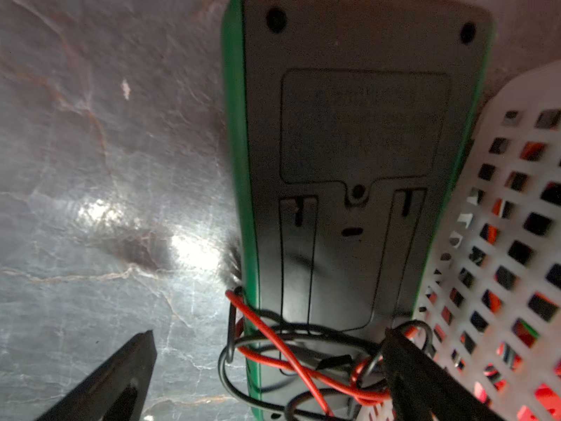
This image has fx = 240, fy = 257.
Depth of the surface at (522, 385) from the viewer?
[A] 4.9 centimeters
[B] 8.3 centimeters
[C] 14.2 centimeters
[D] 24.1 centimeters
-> B
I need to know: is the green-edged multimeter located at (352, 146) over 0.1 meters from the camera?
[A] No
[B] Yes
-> A
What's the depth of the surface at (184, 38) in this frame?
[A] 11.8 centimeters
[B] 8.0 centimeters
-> B
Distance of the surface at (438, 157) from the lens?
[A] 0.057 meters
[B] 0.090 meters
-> B
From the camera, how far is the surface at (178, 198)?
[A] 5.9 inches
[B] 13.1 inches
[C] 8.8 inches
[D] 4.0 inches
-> D
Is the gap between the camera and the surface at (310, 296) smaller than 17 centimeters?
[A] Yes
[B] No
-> A
